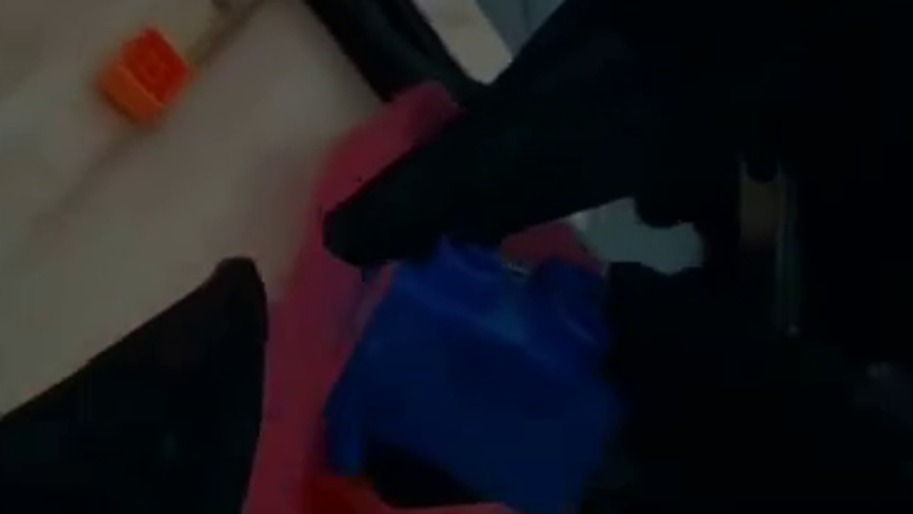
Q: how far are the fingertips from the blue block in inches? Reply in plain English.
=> The distance from the fingertips to the blue block is 0.5 in.
